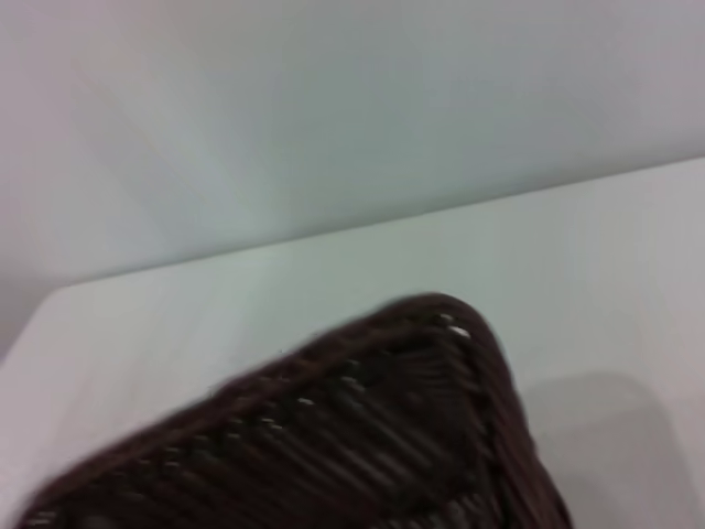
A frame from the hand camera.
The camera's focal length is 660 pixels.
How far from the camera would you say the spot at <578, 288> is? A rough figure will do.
16 inches
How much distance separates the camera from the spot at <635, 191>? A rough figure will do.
17 inches
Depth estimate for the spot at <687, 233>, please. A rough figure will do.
15 inches
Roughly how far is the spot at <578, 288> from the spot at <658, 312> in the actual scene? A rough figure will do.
2 inches
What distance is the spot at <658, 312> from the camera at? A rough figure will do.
14 inches
